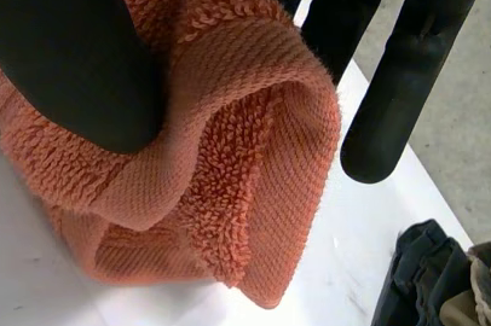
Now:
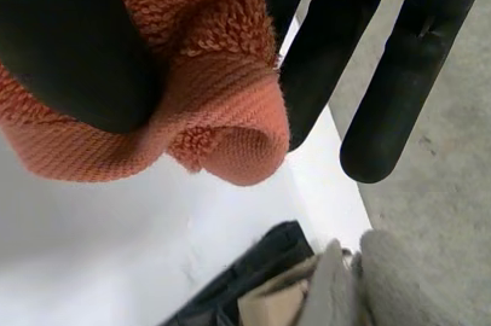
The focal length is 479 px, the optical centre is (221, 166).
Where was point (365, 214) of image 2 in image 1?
[450, 209]
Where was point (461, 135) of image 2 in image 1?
out of view
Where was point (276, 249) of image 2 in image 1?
[425, 255]
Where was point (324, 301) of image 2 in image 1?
out of view
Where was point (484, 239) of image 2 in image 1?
out of view
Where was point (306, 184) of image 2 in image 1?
[401, 185]
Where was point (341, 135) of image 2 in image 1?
hidden
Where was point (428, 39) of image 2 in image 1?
on the gripper
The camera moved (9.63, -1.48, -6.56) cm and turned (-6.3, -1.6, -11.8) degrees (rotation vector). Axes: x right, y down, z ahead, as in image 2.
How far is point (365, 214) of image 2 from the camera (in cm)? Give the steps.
Same point in image 1: (450, 209)
Lens distortion: small
With the camera's turn undone = (450, 209) rotated by (6.3, 1.6, 11.8) degrees = (456, 204)
Shift in x = 456 - 365 = 91 px
Pixels from centre = 456 - 221 = 235 px
Depth = (focal length * move right - pixels from centre * move ahead) / shift = (479 * 9.63 - 235 * (-6.56)) / 91 = (4612.77 - (-1541.6)) / 91 = 6154.37 / 91 = 67.6 cm
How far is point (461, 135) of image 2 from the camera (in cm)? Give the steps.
Same point in image 1: out of view, so can't triangulate
Estimated depth: about 58.8 cm
